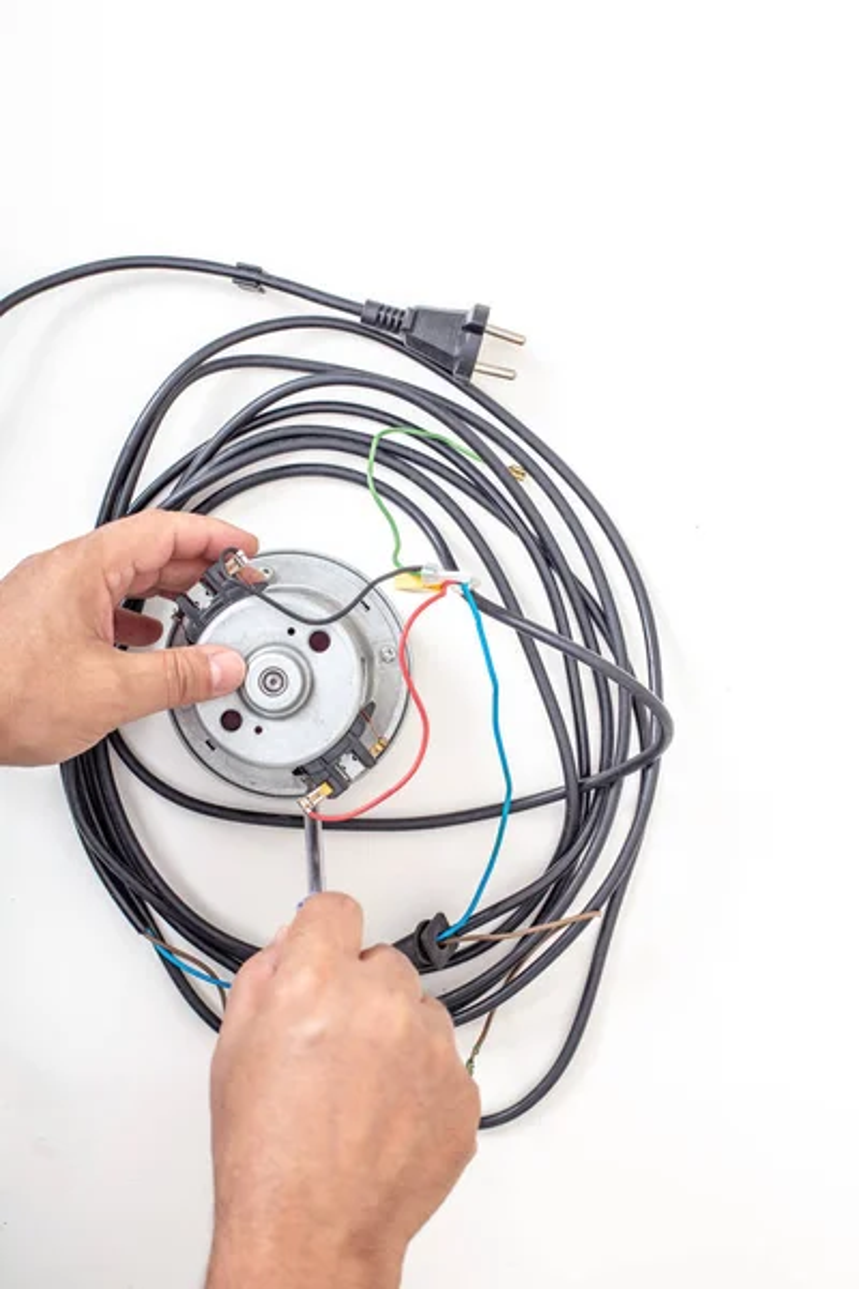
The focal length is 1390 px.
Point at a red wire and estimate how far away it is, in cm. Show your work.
Location: (419, 712)
Edges: (357, 817), (445, 583)
Apparent span = sqrt((445 - 357)^2 + (817 - 583)^2) = 250 px
True span ≈ 12.8 cm
Depth = focal length * true span / apparent span = 1390 * 12.8 / 250 = 71.2 cm
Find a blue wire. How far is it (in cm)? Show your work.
Location: (503, 763)
Edges: (456, 931), (469, 587)
Apparent span = sqrt((469 - 456)^2 + (931 - 587)^2) = 344 px
True span ≈ 17.7 cm
Depth = focal length * true span / apparent span = 1390 * 17.7 / 344 = 71.5 cm
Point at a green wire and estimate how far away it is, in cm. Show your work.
Location: (372, 473)
Edges: (391, 561), (424, 430)
Apparent span = sqrt((424 - 391)^2 + (561 - 430)^2) = 135 px
True span ≈ 7.1 cm
Depth = focal length * true span / apparent span = 1390 * 7.1 / 135 = 73.1 cm
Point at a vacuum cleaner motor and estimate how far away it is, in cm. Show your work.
Location: (293, 673)
Edges: (271, 553), (318, 800)
Apparent span = sqrt((318 - 271)^2 + (800 - 553)^2) = 251 px
True span ≈ 12.4 cm
Depth = focal length * true span / apparent span = 1390 * 12.4 / 251 = 68.7 cm
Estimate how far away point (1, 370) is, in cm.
74.3
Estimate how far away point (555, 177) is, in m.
0.720
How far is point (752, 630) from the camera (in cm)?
73.3
